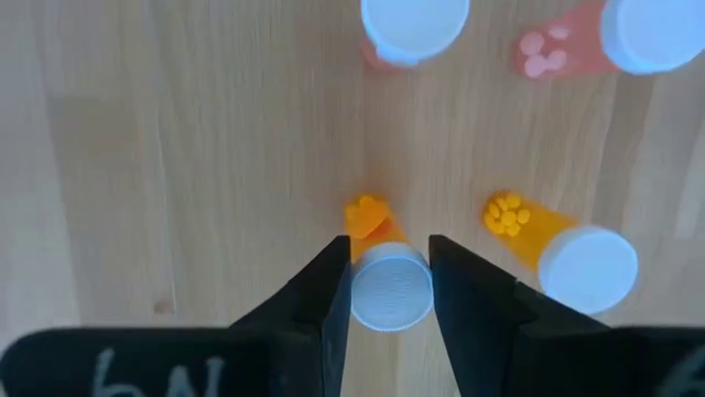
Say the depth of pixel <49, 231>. 20.8 centimeters
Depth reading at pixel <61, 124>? 19.4 centimeters
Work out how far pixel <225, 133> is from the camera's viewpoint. 15.4 centimeters
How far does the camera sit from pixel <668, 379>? 3.6 centimeters
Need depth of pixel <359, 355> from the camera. 18.0 centimeters
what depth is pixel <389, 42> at 8.9 centimeters
